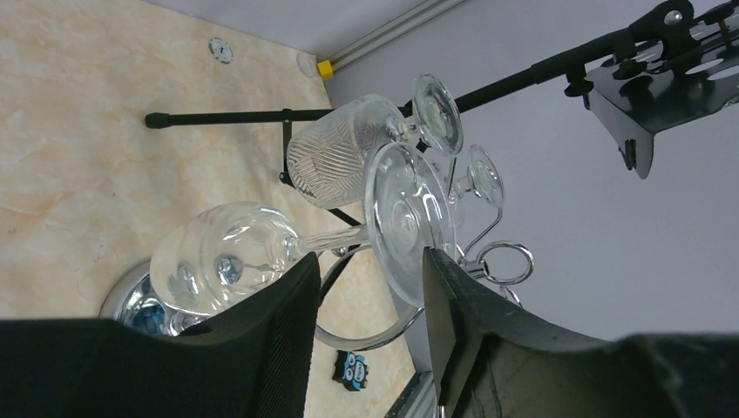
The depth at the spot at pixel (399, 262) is 15 cm.
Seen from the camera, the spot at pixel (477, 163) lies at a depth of 32 cm.
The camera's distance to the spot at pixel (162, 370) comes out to 4 cm.
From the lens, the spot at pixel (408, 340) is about 83 cm away.
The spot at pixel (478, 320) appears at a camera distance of 8 cm.
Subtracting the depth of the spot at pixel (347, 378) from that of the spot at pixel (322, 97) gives 19 cm.
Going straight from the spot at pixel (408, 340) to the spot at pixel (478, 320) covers 80 cm.
